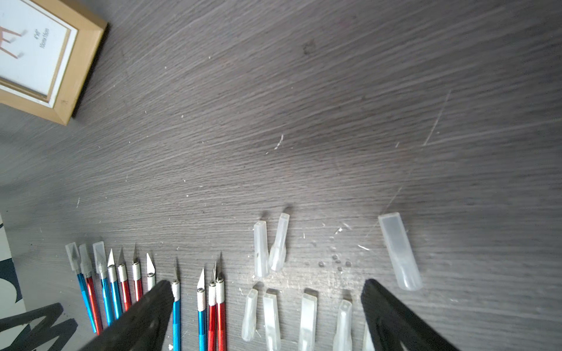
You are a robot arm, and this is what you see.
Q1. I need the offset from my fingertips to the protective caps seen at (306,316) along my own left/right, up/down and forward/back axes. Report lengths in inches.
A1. Travel 1.1 inches to the right, 2.9 inches down and 1.2 inches forward.

